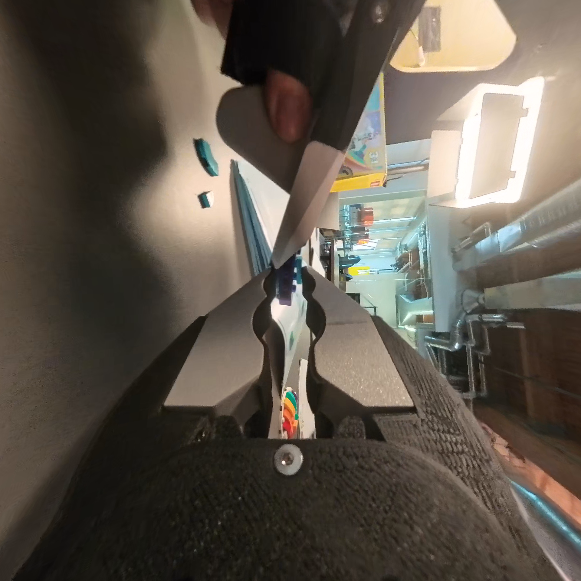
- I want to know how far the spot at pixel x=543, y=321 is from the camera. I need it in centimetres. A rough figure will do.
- Close to 325 centimetres.
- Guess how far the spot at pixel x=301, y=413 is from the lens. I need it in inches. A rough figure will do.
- That's 15 inches.
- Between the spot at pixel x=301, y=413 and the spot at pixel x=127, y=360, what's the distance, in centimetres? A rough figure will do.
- Roughly 34 centimetres in a straight line.
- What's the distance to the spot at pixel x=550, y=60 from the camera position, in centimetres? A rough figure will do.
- Approximately 11 centimetres.
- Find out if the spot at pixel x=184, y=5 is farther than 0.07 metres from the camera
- yes
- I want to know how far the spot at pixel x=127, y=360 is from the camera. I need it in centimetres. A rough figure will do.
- Its depth is about 9 centimetres.
